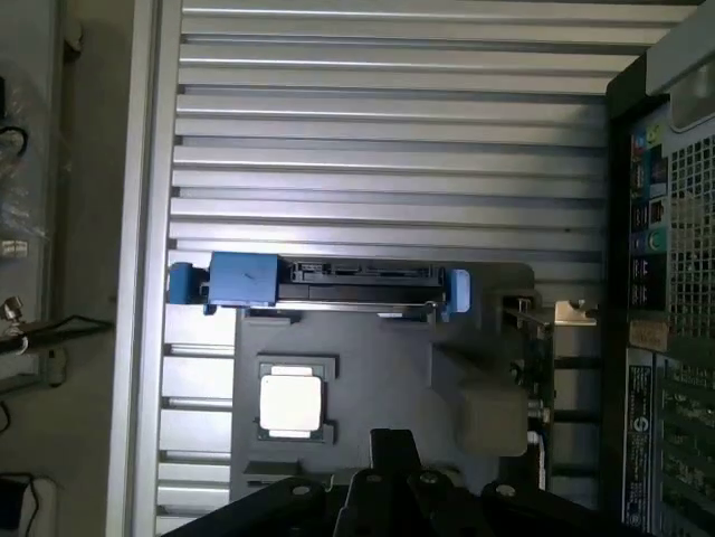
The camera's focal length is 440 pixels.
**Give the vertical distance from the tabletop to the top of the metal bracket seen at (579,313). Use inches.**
About 5.1 inches

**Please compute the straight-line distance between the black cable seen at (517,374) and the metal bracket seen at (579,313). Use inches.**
About 3.7 inches

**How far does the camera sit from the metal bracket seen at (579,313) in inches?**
About 7.8 inches

